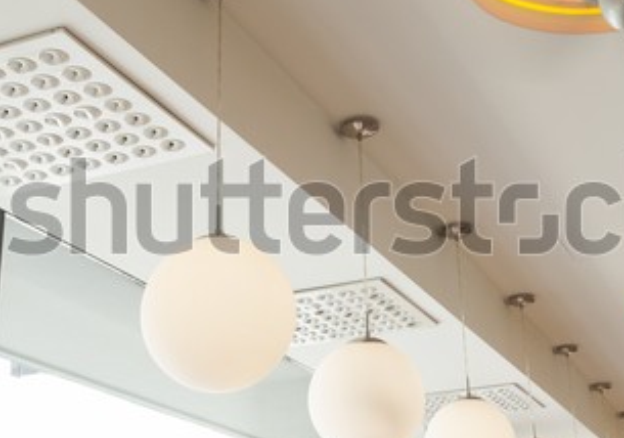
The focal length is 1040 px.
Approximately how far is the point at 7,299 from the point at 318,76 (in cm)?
98

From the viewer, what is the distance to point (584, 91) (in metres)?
2.60

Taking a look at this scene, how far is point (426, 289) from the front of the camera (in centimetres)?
313

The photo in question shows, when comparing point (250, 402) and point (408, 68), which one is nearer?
point (408, 68)

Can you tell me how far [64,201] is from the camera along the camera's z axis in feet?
7.88

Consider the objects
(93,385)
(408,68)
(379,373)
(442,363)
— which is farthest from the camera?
(442,363)

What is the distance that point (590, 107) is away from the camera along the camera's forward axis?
2.68m

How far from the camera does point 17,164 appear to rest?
7.23ft

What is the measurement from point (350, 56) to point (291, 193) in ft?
1.14

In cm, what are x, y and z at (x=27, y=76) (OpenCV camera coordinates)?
(-51, -26, 191)

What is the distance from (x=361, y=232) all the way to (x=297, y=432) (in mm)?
1960

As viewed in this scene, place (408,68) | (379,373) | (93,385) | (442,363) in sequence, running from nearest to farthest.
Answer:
(379,373), (408,68), (93,385), (442,363)

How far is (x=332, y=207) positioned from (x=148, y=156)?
535 millimetres

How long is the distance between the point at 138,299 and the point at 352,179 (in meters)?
0.87

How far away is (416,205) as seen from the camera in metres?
3.16

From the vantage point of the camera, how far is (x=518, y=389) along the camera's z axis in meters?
4.28

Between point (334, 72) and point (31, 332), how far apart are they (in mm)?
1062

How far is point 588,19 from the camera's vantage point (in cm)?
232

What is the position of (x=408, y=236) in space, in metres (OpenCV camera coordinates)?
(0.29, 0.05, 3.11)

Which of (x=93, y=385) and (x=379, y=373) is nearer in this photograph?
(x=379, y=373)

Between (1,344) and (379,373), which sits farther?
(1,344)

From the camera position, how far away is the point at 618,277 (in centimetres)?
391

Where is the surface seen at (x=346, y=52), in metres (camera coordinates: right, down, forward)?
(0.08, -0.38, 2.40)
